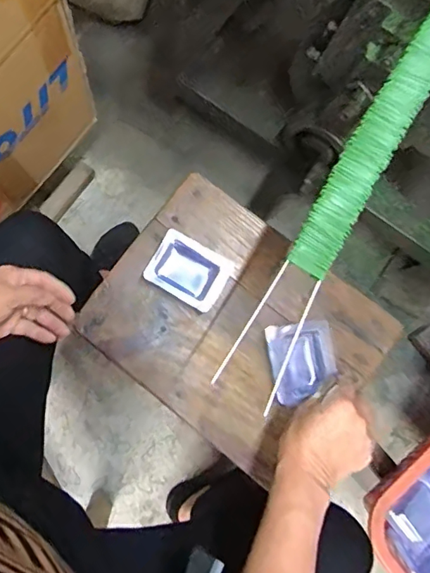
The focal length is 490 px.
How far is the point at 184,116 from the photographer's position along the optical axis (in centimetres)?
107.9

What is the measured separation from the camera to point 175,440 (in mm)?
1046

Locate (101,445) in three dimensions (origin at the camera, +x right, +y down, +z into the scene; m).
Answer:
(-0.239, 0.318, 1.031)

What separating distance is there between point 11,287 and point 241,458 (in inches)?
12.55

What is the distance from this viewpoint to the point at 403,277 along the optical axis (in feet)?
3.701

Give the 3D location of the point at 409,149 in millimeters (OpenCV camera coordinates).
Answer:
(471, -347, 1257)

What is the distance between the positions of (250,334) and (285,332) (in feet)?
0.132

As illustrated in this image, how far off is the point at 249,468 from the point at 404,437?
2.130 feet

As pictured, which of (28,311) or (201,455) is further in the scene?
(201,455)

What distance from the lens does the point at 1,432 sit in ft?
1.929

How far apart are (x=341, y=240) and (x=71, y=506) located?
430 mm

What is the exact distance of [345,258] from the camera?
1190 millimetres

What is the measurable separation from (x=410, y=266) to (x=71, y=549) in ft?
2.808

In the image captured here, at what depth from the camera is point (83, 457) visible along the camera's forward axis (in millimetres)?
1021

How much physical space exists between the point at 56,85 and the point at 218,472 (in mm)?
787

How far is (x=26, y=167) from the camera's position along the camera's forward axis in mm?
700

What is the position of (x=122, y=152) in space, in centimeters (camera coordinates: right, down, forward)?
(-21.2, -30.5, 107.4)

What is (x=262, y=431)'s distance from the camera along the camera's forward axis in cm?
59.9

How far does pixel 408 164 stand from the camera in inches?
49.58

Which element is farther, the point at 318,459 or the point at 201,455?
the point at 201,455
